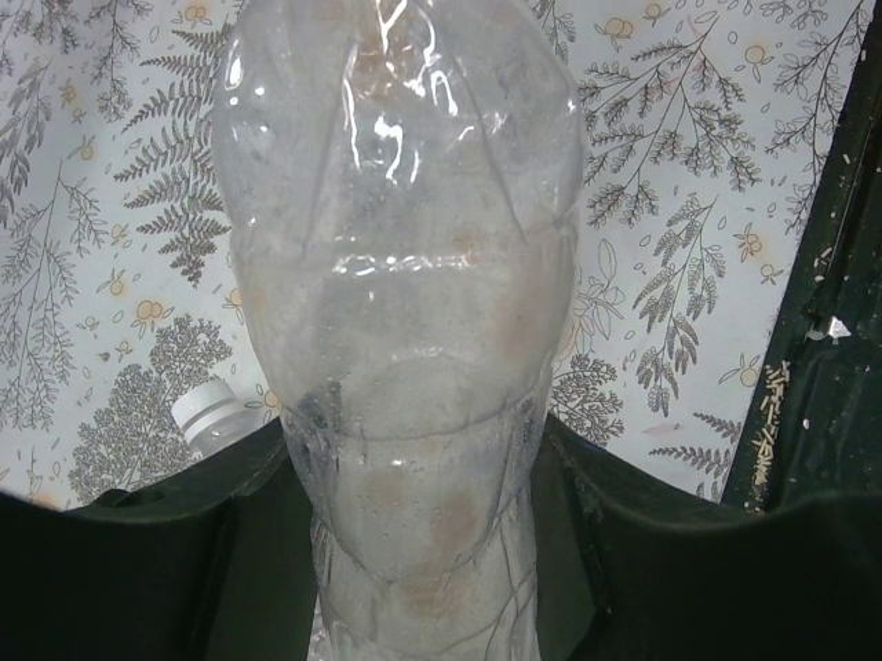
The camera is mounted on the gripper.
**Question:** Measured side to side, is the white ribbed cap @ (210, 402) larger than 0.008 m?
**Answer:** yes

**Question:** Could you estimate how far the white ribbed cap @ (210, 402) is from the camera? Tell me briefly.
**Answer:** The white ribbed cap @ (210, 402) is at a depth of 0.255 m.

